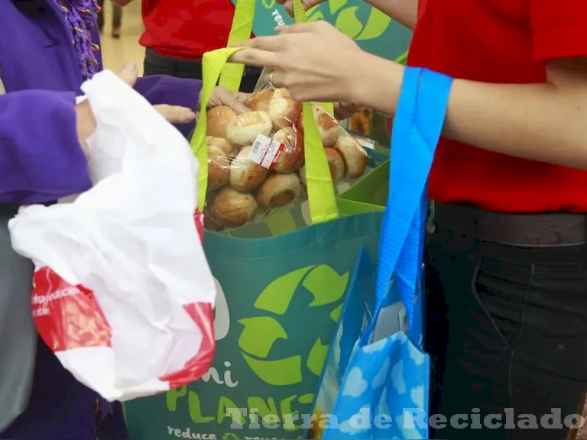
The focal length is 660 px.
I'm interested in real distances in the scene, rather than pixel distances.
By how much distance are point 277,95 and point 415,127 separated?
11.7 inches

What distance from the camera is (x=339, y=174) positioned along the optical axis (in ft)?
3.16

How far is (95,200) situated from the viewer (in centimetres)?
60

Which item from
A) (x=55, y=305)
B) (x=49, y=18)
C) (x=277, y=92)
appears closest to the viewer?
(x=55, y=305)

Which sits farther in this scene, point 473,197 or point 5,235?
point 473,197

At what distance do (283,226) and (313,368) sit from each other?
22 cm

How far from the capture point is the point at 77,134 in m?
0.60

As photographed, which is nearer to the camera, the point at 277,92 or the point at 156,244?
the point at 156,244

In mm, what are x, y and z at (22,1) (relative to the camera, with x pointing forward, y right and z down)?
(696, -293, -237)

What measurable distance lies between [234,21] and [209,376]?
53 centimetres

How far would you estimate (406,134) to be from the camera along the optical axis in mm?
654

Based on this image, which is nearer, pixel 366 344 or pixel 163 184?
pixel 163 184

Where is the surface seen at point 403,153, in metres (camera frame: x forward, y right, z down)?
(0.66, 0.11, -0.07)

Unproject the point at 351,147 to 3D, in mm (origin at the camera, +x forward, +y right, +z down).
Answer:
(965, 85, -106)

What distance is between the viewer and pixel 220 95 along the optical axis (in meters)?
0.89

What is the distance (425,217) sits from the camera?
2.57 ft

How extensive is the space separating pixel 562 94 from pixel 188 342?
16.6 inches

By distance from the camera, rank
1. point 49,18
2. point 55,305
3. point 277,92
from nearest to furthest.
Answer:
point 55,305
point 49,18
point 277,92

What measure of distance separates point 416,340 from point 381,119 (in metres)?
0.89

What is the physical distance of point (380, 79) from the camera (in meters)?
0.66

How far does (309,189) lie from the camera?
852mm

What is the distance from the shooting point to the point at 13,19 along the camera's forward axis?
0.67 meters

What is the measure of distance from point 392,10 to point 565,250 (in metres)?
0.47
